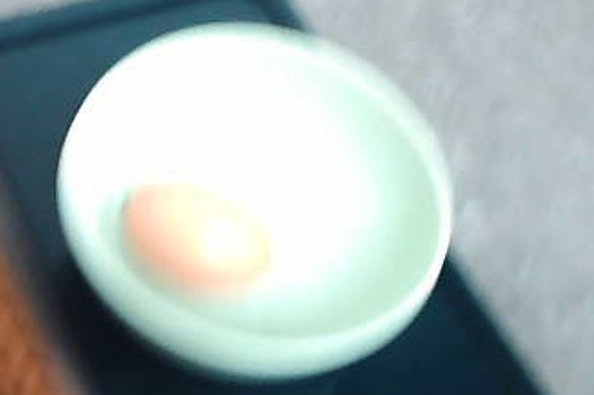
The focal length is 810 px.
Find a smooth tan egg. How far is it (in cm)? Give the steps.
Position in the image: (198, 241)
Endpoints: (126, 207), (263, 271)
Apparent span = √((263 − 126)² + (271 − 207)²) = 151 px
Physical span ≈ 6.2 cm
Depth = focal length × physical span ÷ apparent span = 810 × 6.2 ÷ 151 = 33.3 cm
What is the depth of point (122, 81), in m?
0.315
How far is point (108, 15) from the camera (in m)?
0.379
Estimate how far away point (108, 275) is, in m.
0.269
